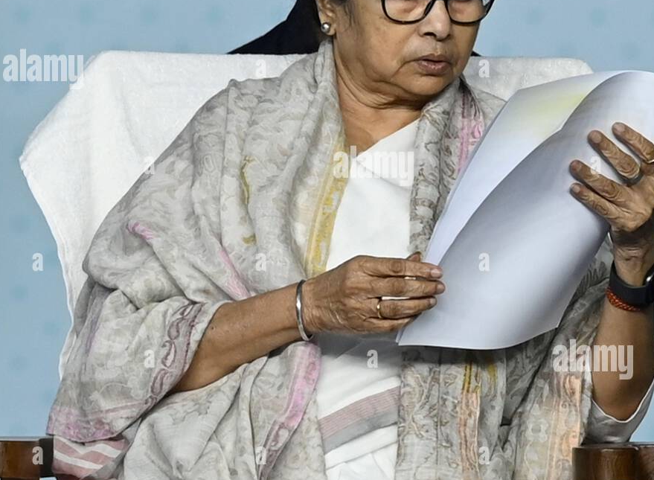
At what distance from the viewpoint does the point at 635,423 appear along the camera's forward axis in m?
3.93

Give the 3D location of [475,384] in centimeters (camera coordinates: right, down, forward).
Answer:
(19, 19, 382)

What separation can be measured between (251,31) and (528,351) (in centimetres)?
206

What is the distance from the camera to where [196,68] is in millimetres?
4762

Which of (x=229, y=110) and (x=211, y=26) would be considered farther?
(x=211, y=26)

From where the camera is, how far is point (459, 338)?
3615 mm

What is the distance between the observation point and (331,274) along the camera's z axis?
358 centimetres

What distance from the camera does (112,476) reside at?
392 cm

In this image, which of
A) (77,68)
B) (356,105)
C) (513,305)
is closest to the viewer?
(513,305)

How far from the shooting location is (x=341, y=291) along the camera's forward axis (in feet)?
11.6

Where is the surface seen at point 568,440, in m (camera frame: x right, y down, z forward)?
(0.31, 0.26, 3.80)

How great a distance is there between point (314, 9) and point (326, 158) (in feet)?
0.97

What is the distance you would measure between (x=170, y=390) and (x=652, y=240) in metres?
0.69

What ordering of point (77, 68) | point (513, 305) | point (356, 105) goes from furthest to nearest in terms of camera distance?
point (77, 68) → point (356, 105) → point (513, 305)

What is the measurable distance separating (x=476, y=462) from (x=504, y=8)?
2.21m

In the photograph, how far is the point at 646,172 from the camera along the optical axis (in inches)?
135

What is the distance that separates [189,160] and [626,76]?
0.88 metres

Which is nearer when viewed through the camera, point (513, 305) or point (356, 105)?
point (513, 305)

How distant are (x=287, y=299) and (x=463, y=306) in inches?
8.9

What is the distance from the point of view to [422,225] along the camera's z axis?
3.90 m

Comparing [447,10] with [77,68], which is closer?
[447,10]

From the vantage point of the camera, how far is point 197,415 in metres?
3.78

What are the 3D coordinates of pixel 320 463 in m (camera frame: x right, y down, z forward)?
(-0.01, 0.28, 3.75)
